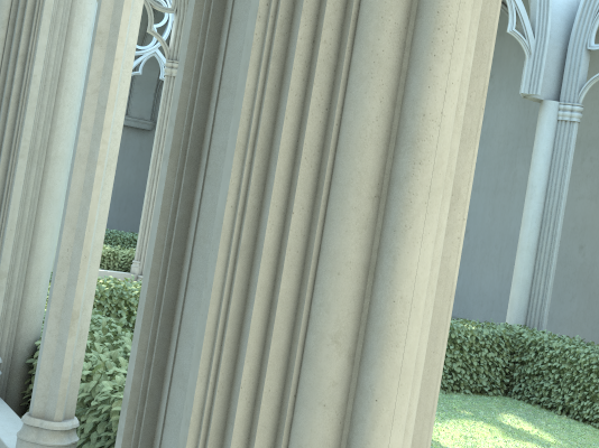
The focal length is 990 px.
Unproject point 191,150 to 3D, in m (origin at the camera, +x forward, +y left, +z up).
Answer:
(2.67, 0.29, 0.20)

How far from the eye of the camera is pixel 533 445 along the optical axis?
374 inches

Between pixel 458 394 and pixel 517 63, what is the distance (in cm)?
1115

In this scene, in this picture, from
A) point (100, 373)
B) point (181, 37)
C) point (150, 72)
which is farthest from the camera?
point (150, 72)

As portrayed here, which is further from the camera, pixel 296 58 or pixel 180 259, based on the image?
pixel 180 259

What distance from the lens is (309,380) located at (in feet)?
7.41

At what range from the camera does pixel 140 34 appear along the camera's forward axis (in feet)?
92.7

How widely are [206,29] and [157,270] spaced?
0.66m

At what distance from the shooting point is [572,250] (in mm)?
19139

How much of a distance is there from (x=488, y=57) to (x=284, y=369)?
99 cm

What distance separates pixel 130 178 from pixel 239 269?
27166 mm

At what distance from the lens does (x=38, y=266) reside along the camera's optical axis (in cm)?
587

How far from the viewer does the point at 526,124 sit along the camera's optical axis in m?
20.8

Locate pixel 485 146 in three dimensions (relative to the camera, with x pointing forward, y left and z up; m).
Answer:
(21.86, -4.10, 1.72)

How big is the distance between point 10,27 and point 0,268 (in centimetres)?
137

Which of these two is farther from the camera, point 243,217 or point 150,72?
point 150,72

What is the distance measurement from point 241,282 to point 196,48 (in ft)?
2.38

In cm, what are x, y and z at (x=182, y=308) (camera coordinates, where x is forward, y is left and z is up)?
(264, 31, -22)

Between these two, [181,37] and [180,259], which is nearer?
[180,259]

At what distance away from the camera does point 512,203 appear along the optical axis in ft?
68.4

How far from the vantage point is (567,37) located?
1398cm

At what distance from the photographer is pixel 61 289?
4349 mm

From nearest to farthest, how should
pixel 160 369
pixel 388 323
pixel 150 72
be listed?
pixel 388 323, pixel 160 369, pixel 150 72
